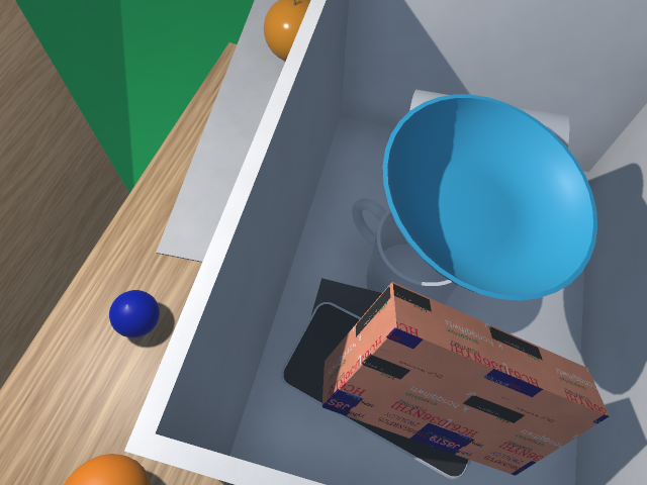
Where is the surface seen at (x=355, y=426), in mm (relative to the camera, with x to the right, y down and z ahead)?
(27, 157, 438)

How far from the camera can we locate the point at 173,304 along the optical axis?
489mm

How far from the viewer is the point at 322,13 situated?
35.9 centimetres

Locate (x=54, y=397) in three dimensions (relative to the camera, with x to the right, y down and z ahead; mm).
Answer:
(-235, 135, 449)

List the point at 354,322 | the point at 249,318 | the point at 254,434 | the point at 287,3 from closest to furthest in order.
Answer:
the point at 249,318 → the point at 354,322 → the point at 254,434 → the point at 287,3

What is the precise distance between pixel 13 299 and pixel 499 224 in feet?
3.092

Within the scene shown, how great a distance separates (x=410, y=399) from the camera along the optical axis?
0.314m

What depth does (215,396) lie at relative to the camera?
0.325 metres

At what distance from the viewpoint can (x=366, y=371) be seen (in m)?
0.300

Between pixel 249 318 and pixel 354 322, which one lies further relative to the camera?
pixel 354 322

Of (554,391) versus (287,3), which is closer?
(554,391)

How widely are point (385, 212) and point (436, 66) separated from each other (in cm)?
16.4

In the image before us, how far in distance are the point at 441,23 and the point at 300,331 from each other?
30.1 centimetres

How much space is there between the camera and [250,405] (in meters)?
0.444

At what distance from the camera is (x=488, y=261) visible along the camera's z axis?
33.7 cm

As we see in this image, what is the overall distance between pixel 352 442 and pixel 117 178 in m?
0.929

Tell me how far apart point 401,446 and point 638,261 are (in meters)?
0.238

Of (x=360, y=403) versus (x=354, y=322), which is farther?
(x=354, y=322)

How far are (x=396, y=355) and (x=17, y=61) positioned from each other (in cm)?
79.7

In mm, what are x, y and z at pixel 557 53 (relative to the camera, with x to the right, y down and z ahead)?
(202, -163, 443)

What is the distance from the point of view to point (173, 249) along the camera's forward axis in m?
0.513

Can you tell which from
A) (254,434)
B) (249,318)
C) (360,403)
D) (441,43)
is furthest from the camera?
(441,43)

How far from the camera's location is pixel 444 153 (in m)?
0.362
